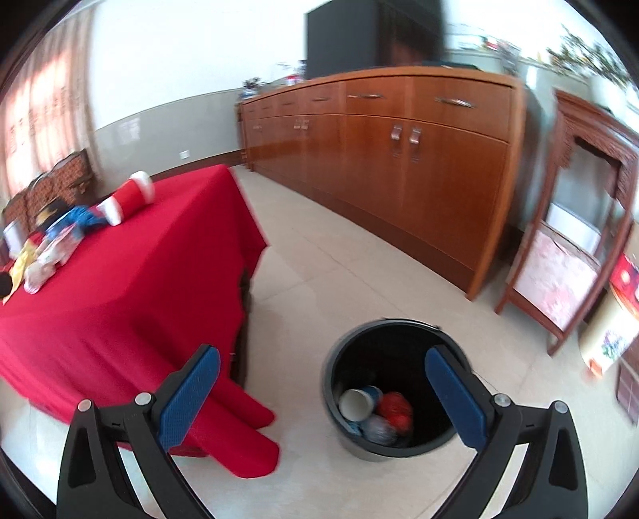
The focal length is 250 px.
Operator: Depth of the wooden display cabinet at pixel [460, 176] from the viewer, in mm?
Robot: 653 mm.
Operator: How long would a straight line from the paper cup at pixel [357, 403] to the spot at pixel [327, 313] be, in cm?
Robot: 34.8 cm.
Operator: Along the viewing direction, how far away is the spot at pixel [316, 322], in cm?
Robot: 74.5 cm.
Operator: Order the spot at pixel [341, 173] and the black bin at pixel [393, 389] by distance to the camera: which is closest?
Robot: The black bin at pixel [393, 389].
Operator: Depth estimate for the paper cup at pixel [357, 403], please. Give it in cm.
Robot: 46.0 cm.
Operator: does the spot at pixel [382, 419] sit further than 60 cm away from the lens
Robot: No.
